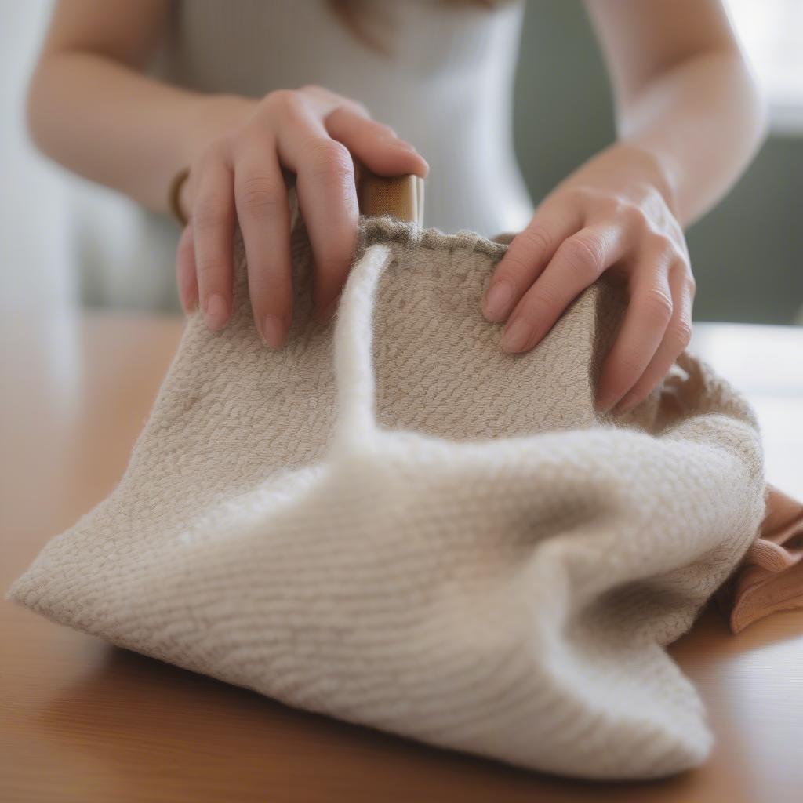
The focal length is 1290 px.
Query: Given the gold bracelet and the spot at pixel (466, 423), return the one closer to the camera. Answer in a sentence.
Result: The spot at pixel (466, 423) is the nearer one.
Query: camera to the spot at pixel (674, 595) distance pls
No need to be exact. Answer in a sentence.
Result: I'd say 22 inches.
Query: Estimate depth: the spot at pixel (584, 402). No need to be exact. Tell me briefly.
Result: Looks like 23 inches.
